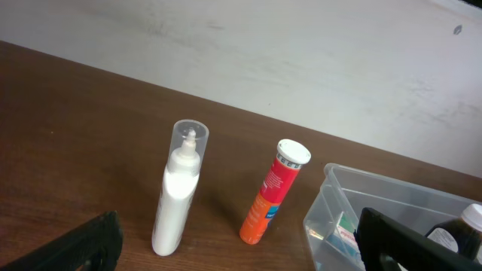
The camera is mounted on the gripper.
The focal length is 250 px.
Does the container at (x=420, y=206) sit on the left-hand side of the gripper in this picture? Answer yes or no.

No.

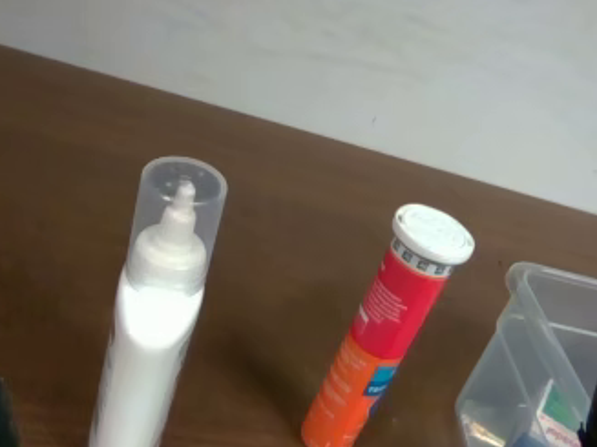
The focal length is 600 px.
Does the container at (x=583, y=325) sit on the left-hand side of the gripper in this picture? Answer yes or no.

No.

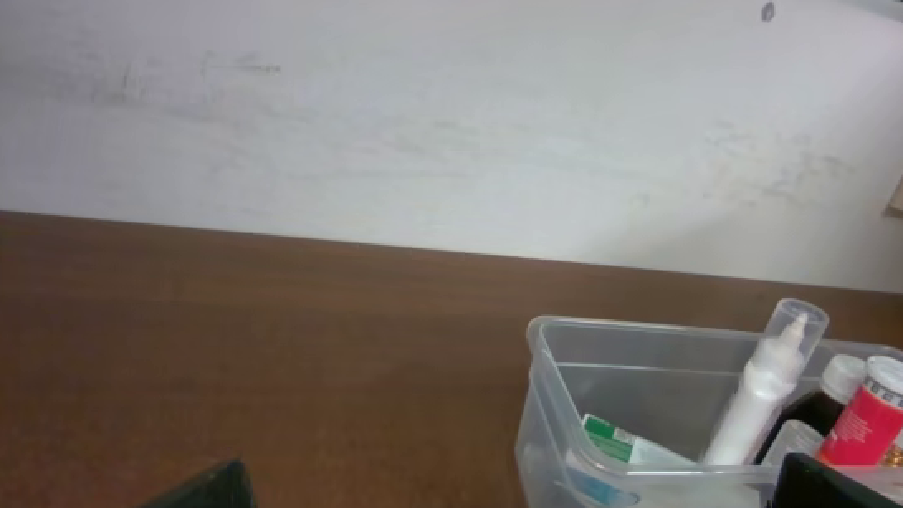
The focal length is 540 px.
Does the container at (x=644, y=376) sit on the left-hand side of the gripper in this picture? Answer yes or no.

No.

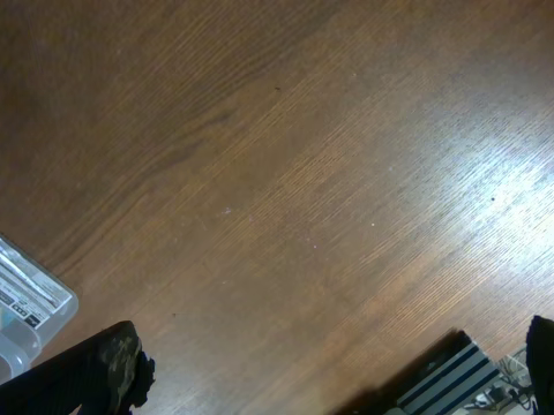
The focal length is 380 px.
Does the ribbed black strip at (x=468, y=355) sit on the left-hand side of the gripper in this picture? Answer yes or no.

No.

